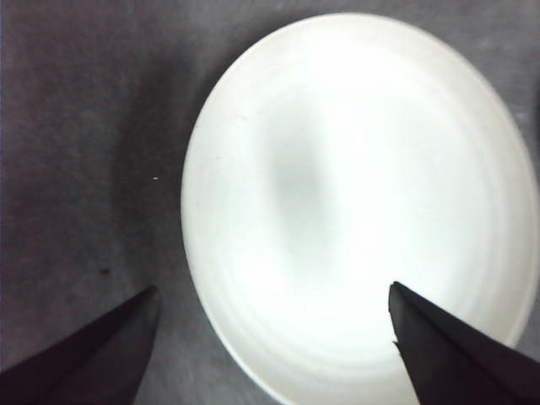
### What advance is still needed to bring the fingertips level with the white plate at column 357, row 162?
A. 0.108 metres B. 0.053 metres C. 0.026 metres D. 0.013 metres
A.

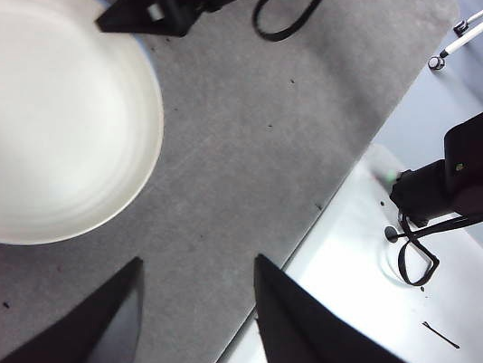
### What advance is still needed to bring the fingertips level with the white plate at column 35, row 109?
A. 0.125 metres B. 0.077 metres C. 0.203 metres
C.

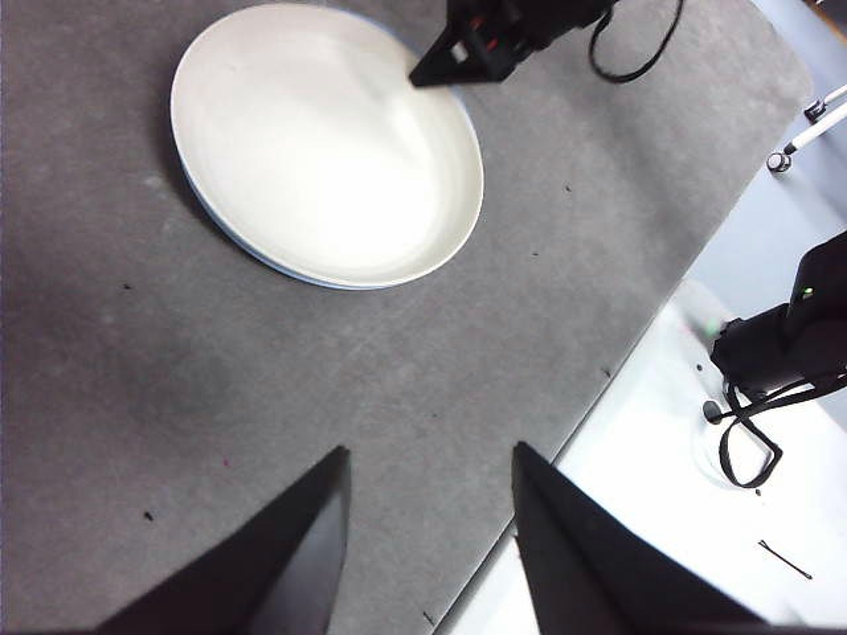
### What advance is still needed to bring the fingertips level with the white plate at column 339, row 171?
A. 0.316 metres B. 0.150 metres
A.

